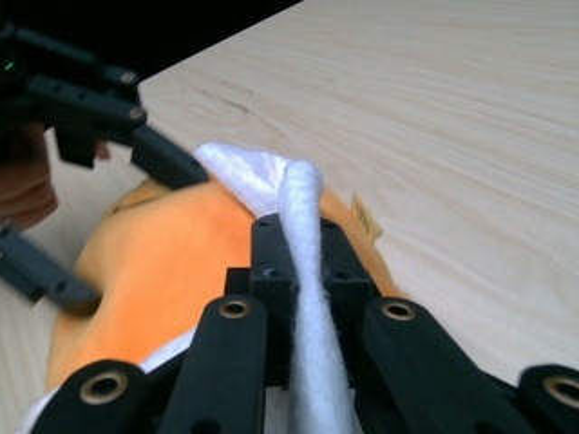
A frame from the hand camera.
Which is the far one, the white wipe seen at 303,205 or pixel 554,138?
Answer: pixel 554,138
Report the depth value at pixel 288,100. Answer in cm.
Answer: 36.9
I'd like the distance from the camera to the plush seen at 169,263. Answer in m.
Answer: 0.113
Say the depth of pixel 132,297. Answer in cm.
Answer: 10.5
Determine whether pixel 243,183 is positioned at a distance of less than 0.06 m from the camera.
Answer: No
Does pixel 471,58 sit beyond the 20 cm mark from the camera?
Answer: Yes
